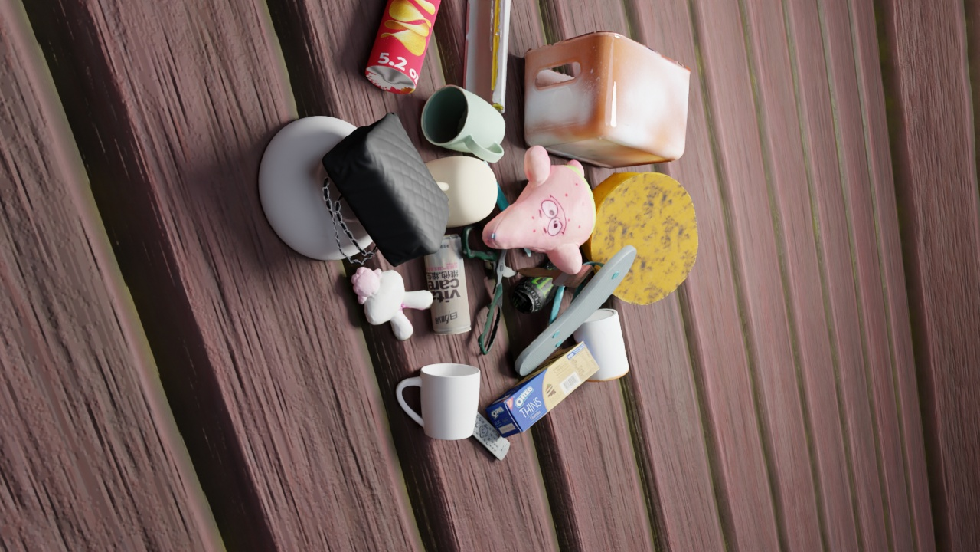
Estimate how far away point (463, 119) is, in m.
0.94
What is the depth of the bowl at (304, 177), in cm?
85.0
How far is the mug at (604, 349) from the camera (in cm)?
119.8
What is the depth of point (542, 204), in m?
0.96
